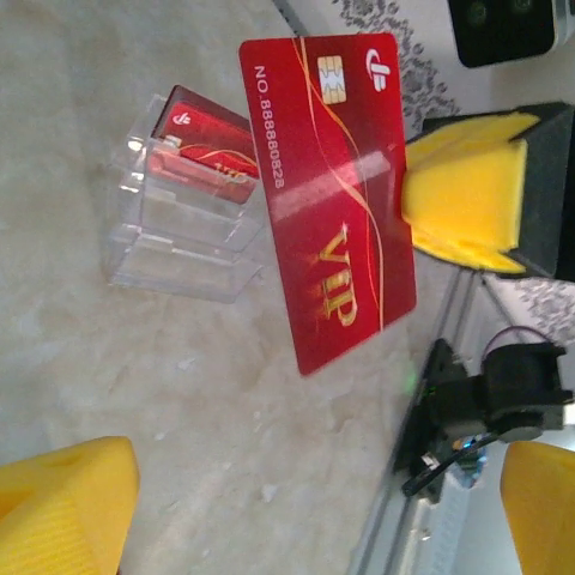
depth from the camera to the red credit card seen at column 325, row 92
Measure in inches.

4.6

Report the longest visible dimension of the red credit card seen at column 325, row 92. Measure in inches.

3.3

